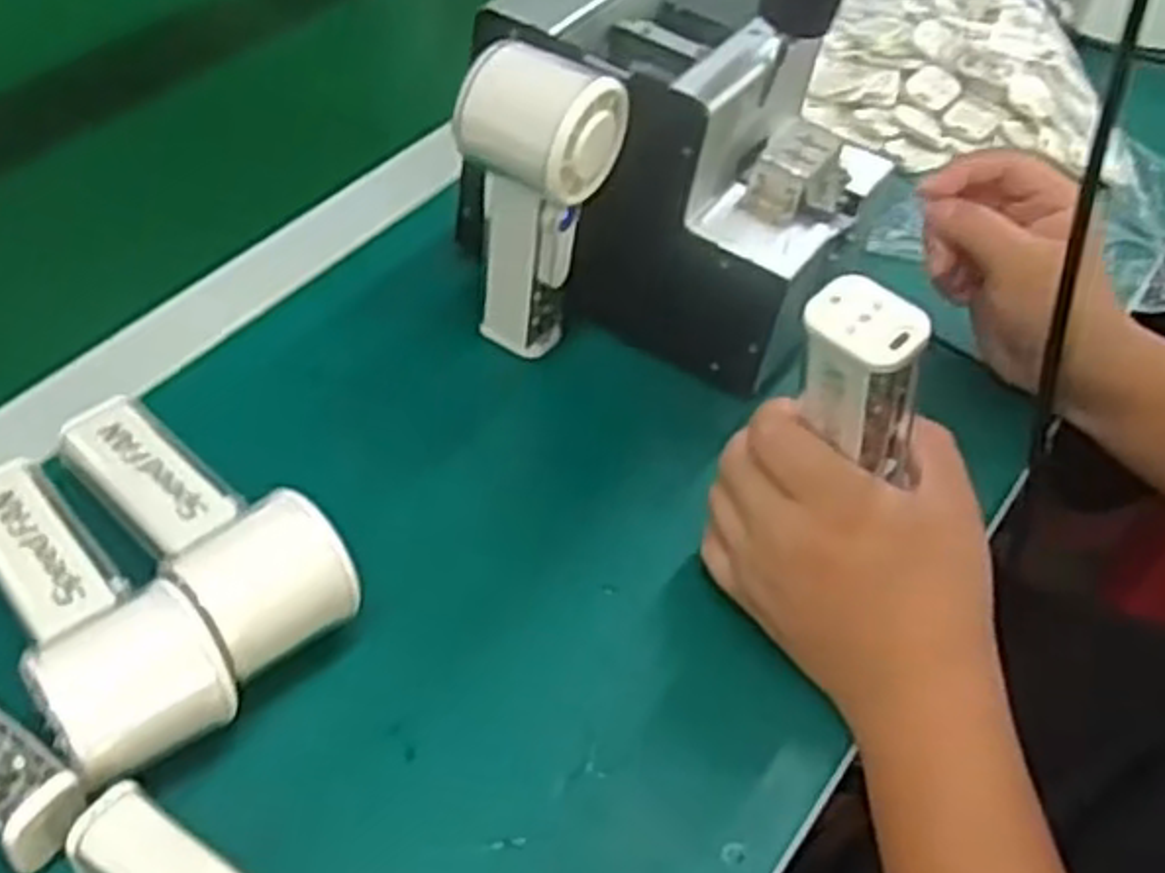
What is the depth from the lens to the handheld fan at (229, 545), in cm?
50.3
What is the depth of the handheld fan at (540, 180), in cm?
57.8
